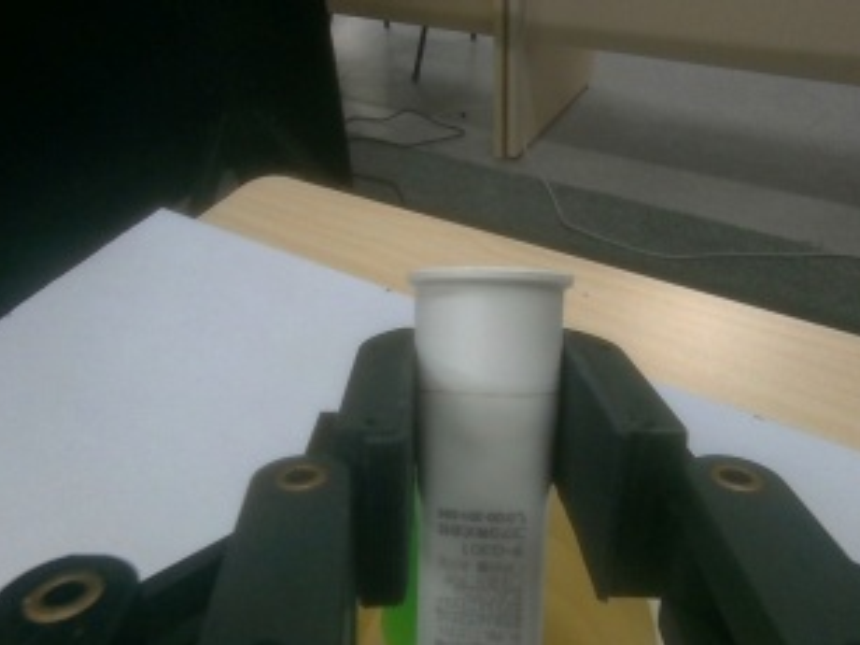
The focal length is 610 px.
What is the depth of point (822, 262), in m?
1.347
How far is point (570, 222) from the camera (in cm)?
151.1
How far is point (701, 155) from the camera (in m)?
1.678
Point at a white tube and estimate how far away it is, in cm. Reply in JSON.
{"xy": [483, 433], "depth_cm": 7.7}
